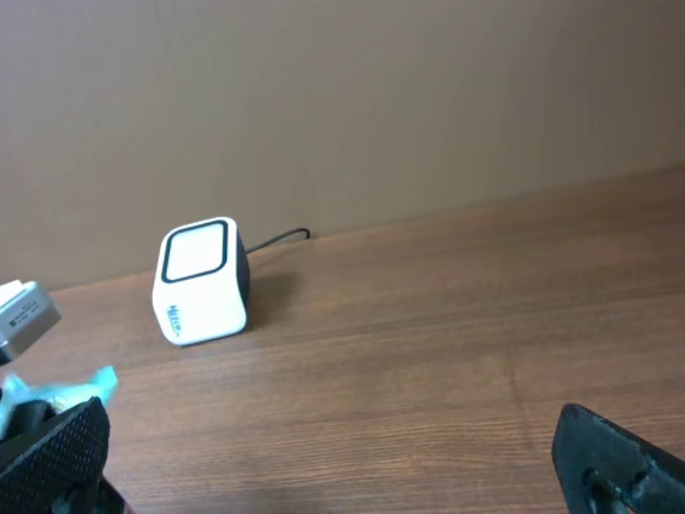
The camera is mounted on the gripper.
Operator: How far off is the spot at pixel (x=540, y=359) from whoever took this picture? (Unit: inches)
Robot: 13.7 inches
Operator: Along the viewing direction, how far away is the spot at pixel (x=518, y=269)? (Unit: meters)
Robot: 0.456 meters
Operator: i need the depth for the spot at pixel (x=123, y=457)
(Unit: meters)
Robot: 0.353 meters
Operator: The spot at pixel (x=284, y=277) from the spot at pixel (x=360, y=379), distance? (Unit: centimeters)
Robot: 21.3 centimeters
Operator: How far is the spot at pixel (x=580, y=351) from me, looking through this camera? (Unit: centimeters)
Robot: 34.4 centimeters
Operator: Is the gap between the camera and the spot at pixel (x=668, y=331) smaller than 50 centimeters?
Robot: Yes
